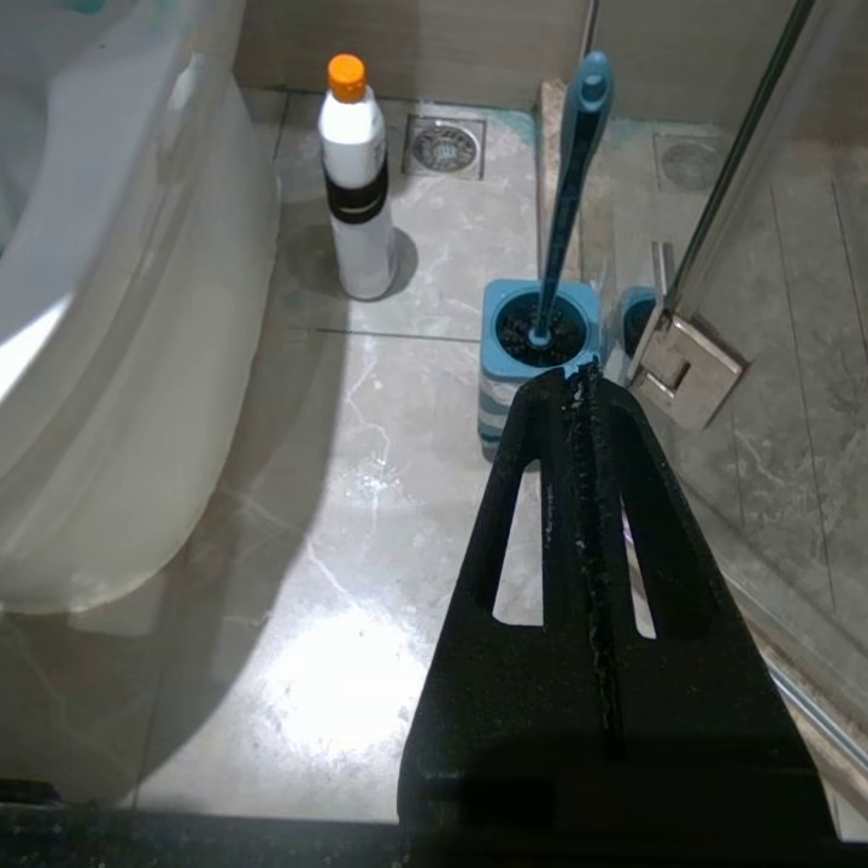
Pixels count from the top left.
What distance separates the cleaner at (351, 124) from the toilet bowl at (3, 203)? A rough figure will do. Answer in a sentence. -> I'd say 27 cm.
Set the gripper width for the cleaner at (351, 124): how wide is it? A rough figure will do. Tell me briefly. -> About 6 cm.
